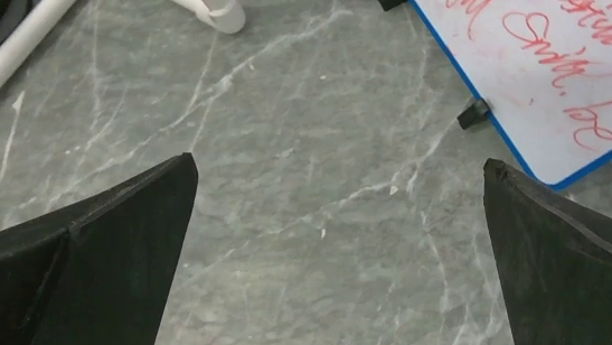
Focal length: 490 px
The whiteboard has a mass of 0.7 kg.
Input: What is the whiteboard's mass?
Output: 0.7 kg
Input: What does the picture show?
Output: Two dark gripper fingers are above a grey marbled surface, with a blue-edged whiteboard bearing red handwriting at the top right and white tube-like objects at the top left.
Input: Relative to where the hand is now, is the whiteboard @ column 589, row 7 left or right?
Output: Right
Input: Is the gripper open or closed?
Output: The gripper is open.
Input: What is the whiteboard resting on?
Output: a grey marbled surface
